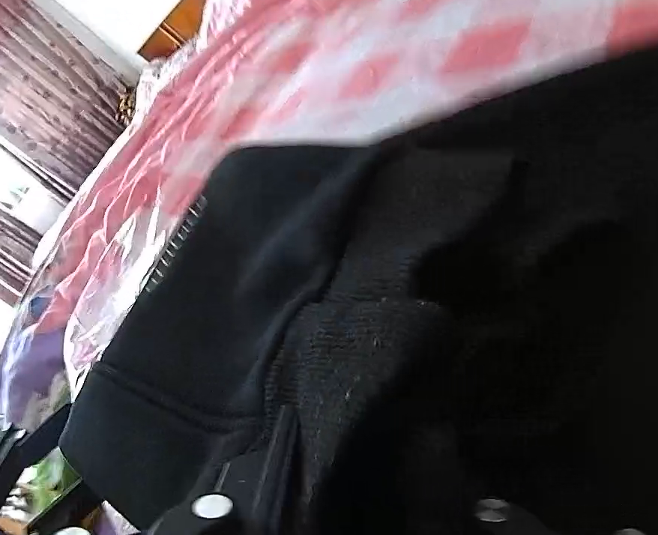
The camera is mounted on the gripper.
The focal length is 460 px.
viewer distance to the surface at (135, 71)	3.56m
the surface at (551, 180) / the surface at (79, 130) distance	4.13m
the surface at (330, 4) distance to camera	0.79m
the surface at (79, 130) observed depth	3.44m
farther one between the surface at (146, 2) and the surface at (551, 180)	The surface at (146, 2)
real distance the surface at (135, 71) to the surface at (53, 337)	3.62m
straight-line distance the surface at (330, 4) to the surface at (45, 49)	3.59m
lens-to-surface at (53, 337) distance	0.70m
